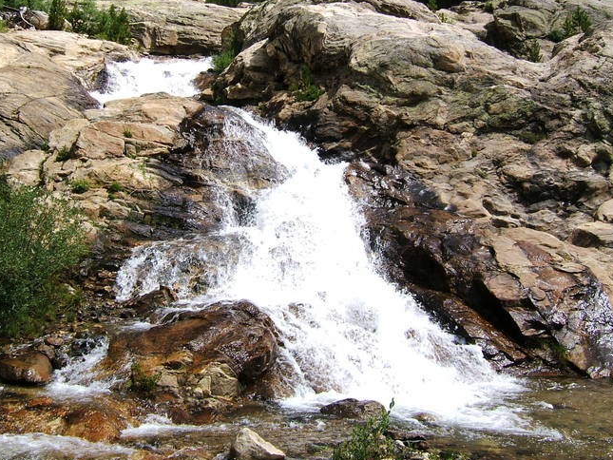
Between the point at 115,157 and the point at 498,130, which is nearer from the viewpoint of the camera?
the point at 115,157

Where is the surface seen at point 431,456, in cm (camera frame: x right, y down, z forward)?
(162, 292, 645)

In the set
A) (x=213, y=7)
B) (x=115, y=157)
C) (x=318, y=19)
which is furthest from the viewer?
(x=213, y=7)

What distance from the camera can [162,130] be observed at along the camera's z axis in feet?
61.7

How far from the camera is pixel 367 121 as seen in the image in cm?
2099

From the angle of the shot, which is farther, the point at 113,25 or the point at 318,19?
the point at 113,25

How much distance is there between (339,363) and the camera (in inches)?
421

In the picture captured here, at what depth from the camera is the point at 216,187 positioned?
17.4m

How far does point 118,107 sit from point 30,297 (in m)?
12.0

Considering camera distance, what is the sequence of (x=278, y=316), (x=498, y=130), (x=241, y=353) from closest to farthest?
(x=241, y=353), (x=278, y=316), (x=498, y=130)

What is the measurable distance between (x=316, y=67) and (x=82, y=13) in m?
21.6

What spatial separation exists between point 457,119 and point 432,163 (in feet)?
8.61

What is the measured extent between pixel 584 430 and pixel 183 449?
6.32m

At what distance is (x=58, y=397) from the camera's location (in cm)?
779

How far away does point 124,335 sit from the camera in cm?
1015

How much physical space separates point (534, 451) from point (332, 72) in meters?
19.3

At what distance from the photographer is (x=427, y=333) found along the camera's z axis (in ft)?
41.5

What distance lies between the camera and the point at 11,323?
10089 mm

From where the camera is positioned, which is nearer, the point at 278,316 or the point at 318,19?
the point at 278,316

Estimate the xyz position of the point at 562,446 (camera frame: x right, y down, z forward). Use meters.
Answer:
(3.71, 3.14, 7.30)

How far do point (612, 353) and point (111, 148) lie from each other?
16.2 metres

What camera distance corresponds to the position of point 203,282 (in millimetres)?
13382

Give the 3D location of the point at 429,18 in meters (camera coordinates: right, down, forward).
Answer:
(7.12, -12.30, 28.90)
